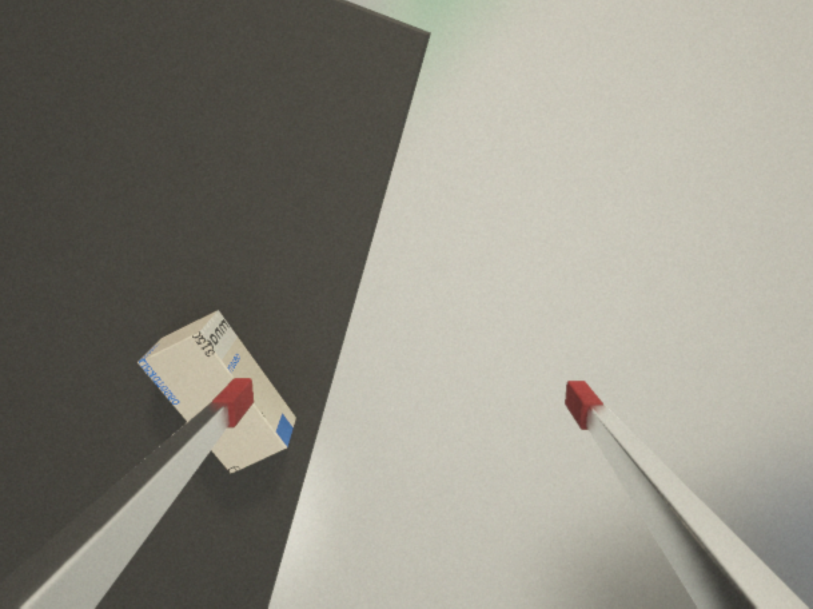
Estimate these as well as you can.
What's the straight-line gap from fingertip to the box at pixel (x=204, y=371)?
5.6 in
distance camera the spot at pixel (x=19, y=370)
10.1 in
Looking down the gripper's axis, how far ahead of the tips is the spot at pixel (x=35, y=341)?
4.1 in
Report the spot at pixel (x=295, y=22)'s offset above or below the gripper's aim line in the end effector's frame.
up by 5.5 in
